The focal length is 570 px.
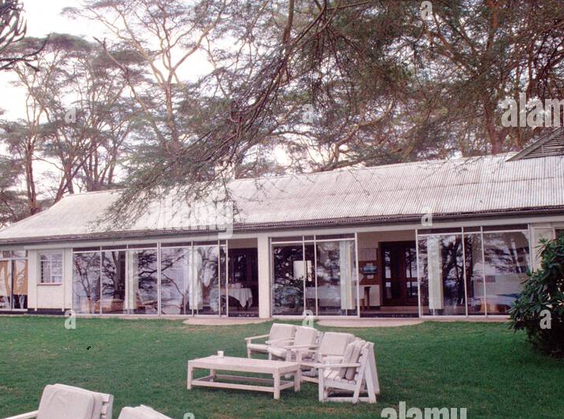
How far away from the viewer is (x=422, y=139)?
826 cm

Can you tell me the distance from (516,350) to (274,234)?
8.97 meters

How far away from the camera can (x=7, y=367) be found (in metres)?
8.47

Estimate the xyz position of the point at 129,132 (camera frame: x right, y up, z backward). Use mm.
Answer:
(-4331, 2180, -16013)

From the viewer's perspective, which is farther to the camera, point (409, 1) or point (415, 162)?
point (415, 162)

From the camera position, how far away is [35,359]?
30.9 ft

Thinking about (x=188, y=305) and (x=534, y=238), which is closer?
(x=534, y=238)

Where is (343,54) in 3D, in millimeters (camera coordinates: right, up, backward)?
(583, 1548, -6093)

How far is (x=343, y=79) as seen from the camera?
6.27m

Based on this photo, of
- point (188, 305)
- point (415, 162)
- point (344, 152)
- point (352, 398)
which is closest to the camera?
point (352, 398)

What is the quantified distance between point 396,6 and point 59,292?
1730cm

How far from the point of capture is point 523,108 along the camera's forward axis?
18.9ft

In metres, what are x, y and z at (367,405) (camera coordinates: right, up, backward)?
(1.01, -2.35, -6.97)

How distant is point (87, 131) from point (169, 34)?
17.3 m

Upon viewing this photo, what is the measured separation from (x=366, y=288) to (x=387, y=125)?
946 cm

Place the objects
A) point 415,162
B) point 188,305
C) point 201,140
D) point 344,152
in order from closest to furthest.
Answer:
1. point 201,140
2. point 344,152
3. point 415,162
4. point 188,305

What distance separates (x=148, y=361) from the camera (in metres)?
9.59

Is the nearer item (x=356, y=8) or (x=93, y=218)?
(x=356, y=8)

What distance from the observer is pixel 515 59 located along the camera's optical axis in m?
5.45

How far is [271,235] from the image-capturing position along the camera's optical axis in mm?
17692

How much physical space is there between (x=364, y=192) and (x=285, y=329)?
8.13 metres

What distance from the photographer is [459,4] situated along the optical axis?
6451 millimetres

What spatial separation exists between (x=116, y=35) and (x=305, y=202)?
9.36m
